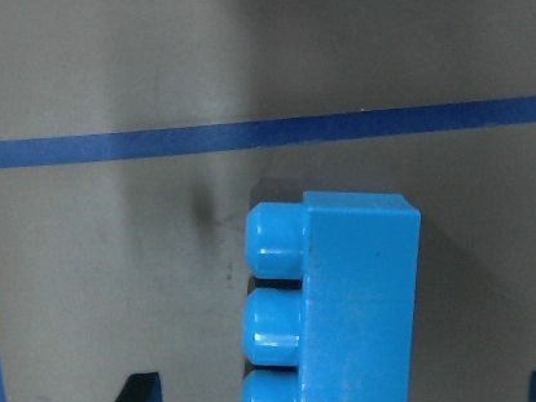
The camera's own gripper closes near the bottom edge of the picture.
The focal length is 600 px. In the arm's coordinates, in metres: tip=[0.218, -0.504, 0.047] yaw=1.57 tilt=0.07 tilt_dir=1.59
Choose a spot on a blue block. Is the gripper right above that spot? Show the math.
Blue block: pixel (332, 335)
Where the gripper would land: (333, 331)
Error right in the image ≈ 0.000 m
Error up in the image ≈ -0.001 m
Image right, in the arm's axes = (cos(yaw), sin(yaw)) = (cos(1.57), sin(1.57)) = (0.001, 1.000)
Image up, in the arm's axes = (-sin(yaw), cos(yaw)) = (-1.000, 0.001)
Move = error right × image right + error up × image up = 0.000 × (0.001, 1.000) + (-0.001) × (-1.000, 0.001) = (0.001, 0.000) m
Target = tip + move = (0.218, -0.504) + (0.001, 0.000) = (0.219, -0.504) m
Distance to move = √(0.001² + 0.000²) = 0.001 m
Lined up (within 0.02 m)? 0.001 < 0.02, so yes
